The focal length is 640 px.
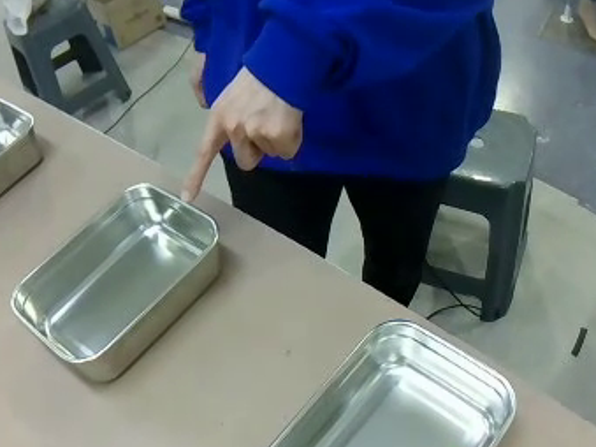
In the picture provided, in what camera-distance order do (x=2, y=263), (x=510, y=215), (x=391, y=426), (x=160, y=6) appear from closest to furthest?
(x=391, y=426), (x=2, y=263), (x=510, y=215), (x=160, y=6)

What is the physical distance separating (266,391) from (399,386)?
0.110 meters

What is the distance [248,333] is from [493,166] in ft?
2.724

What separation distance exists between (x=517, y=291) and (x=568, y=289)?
0.430ft

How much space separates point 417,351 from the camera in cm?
49.5

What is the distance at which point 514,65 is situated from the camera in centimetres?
209.5

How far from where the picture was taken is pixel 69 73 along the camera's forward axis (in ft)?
7.077

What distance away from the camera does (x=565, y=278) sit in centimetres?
150.7

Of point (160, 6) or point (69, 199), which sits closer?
point (69, 199)

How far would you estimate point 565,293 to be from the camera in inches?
58.27

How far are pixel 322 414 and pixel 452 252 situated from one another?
3.443ft

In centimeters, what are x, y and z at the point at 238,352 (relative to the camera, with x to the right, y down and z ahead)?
(-5.1, 11.1, 54.2)

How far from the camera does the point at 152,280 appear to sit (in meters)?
0.606

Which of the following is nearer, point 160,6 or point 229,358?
point 229,358

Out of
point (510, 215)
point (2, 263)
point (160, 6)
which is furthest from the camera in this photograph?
point (160, 6)

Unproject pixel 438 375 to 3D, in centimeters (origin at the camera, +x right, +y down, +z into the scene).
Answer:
(11.1, 11.5, 48.2)

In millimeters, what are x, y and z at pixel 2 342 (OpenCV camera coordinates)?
(-297, 116, 591)

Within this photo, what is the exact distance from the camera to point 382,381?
496 mm

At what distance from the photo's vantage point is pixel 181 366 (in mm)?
542

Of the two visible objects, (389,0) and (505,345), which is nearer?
(389,0)

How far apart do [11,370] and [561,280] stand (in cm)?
132.5

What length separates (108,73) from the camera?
6.817ft

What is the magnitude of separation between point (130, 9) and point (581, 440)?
2241mm
